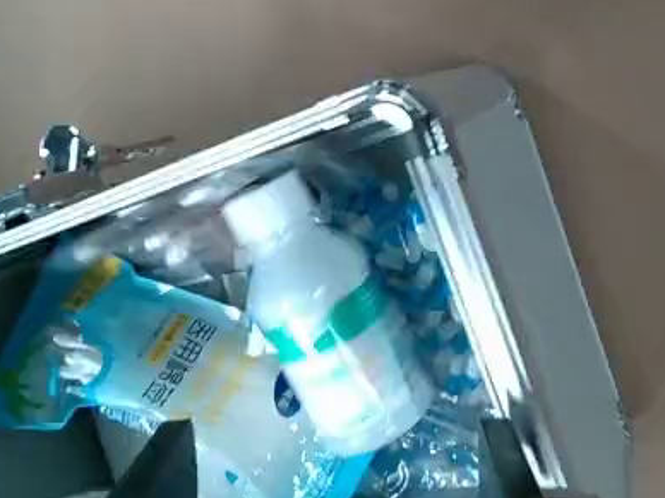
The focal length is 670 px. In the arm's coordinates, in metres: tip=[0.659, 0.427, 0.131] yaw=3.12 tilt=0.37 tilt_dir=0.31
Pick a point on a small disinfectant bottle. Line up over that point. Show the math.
Small disinfectant bottle: at (324, 332)
Spot straight below the gripper: (435, 310)
Offset right in the image ≈ -0.029 m
Offset up in the image ≈ 0.000 m
Image right, in the arm's axes = (cos(yaw), sin(yaw)) = (cos(3.12), sin(3.12)) = (-1.000, 0.022)
Image up, in the arm's axes = (-sin(yaw), cos(yaw)) = (-0.022, -1.000)
Move = offset right × image right + offset up × image up = -0.029 × (-1.000, 0.022) + 0.000 × (-0.022, -1.000) = (0.029, -0.001) m
Target = tip + move = (0.659, 0.427) + (0.029, -0.001) = (0.688, 0.426) m
Distance to move = √(0.029² + (-0.001)²) = 0.029 m
Lined up to begin with (within 0.02 m)? 0.029 ≥ 0.02, so no
